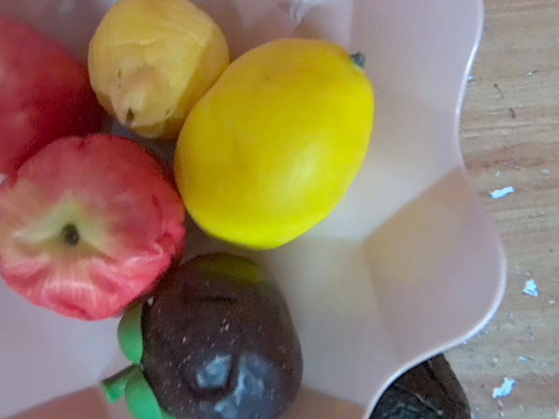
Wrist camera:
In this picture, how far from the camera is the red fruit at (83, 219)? It's about 16.4 cm away.
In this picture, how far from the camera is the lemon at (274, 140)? It's about 16.2 cm away.
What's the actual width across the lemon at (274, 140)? The lemon at (274, 140): about 5.9 cm.
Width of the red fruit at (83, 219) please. roughly 6.4 cm
